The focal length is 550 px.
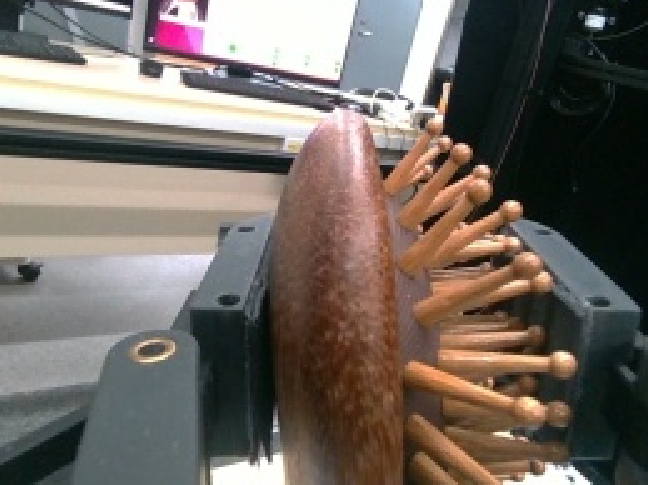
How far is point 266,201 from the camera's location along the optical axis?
1482mm

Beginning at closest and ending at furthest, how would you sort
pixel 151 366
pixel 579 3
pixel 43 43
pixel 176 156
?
pixel 151 366 < pixel 176 156 < pixel 579 3 < pixel 43 43

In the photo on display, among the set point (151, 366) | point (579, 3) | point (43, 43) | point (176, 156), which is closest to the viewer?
point (151, 366)

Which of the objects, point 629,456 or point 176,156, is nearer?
point 629,456

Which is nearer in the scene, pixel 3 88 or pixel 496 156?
pixel 3 88

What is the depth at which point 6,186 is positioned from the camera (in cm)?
117.1

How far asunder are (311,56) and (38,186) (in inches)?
34.37

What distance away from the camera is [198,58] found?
154.0cm

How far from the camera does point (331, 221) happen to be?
7.8cm

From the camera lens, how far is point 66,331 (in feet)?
5.08

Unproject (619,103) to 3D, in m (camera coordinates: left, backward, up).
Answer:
(-0.698, -1.257, 0.328)

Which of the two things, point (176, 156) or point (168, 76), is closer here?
point (176, 156)

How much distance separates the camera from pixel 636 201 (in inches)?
48.87

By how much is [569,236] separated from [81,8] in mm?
1408

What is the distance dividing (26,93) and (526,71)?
3.527 ft

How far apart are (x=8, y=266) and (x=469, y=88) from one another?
4.982 feet

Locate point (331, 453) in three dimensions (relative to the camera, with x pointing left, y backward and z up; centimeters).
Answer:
(-0.1, -6.9, -2.7)

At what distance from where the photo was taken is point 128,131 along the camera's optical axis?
1179 millimetres

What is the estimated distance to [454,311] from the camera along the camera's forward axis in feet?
0.30

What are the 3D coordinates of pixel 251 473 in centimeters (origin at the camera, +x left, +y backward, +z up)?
(6.3, -47.8, -20.1)

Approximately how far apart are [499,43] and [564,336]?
130.6 cm

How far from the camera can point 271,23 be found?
61.92 inches

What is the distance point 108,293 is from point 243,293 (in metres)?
1.82
